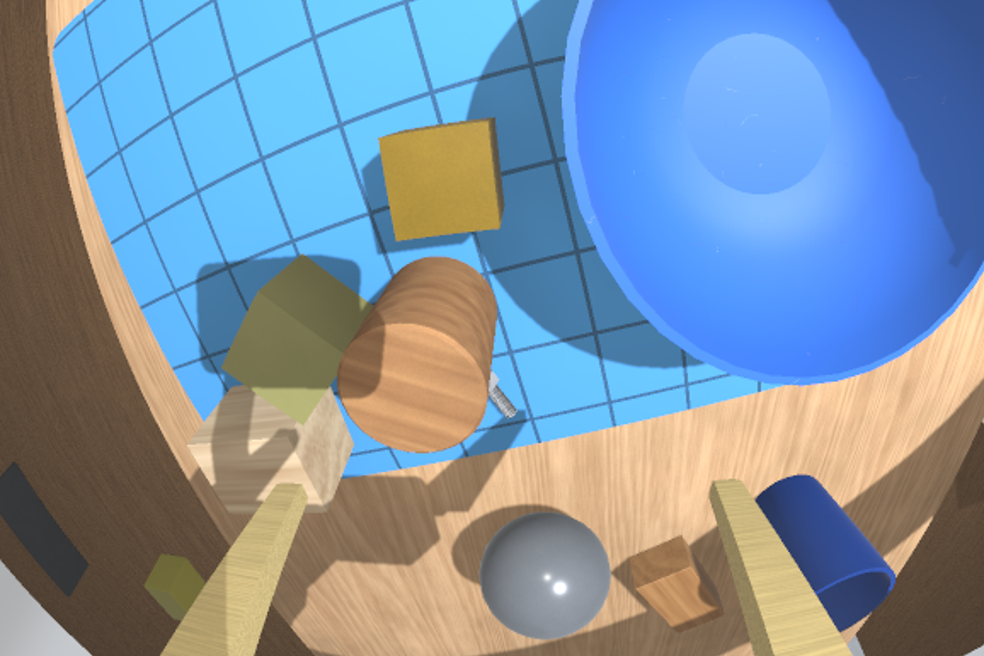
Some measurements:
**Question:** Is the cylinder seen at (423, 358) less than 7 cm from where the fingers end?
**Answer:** yes

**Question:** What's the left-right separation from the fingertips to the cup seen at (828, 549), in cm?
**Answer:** right: 14.7 cm

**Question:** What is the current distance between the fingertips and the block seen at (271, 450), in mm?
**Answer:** around 118 mm

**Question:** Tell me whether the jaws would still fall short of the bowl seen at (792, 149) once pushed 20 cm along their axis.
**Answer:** no

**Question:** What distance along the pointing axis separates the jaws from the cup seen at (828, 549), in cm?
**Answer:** around 4.3 cm

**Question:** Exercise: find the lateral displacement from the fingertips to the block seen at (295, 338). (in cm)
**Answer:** left: 7.5 cm

